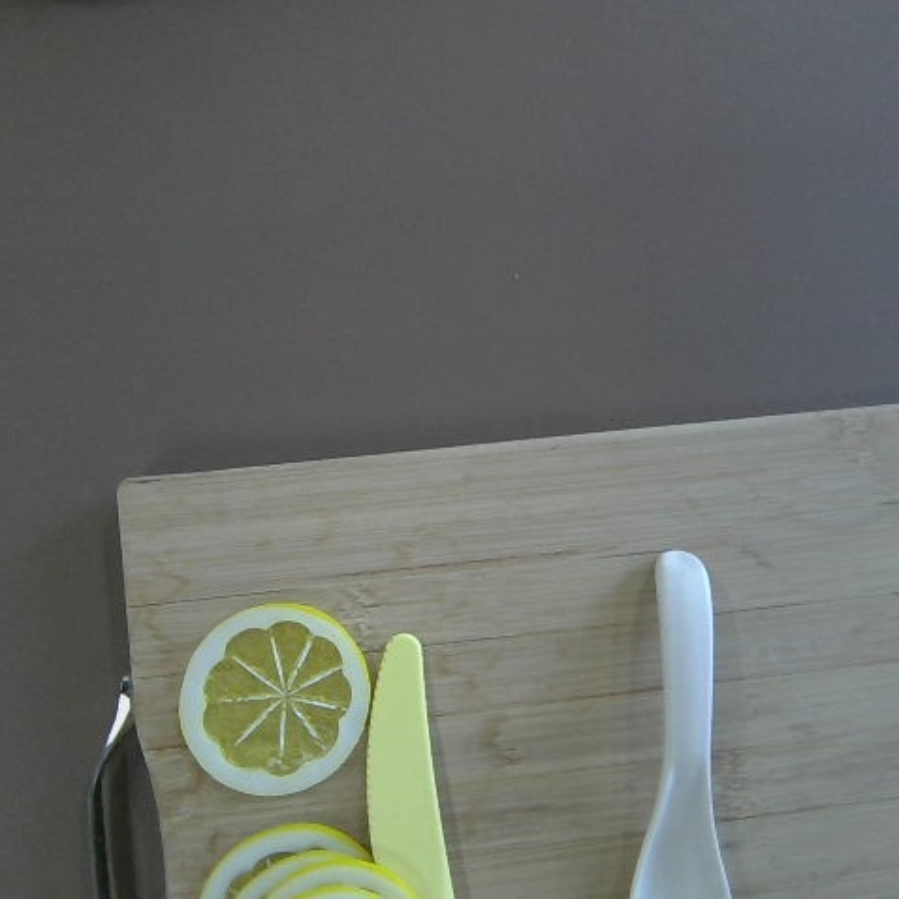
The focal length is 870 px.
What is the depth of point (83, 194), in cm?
30.4
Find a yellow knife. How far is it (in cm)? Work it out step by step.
Position in the image: (403, 794)
Opposite edges: (368, 773), (431, 765)
Size in pixels = sqrt((431 - 368)**2 + (773 - 765)**2) = 64 px
Real size ~ 2.0 cm
Distance from the camera = focal length * real size / size in pixels = 870 * 2.0 / 64 = 27.2 cm
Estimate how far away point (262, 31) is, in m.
0.31
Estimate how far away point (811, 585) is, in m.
0.30
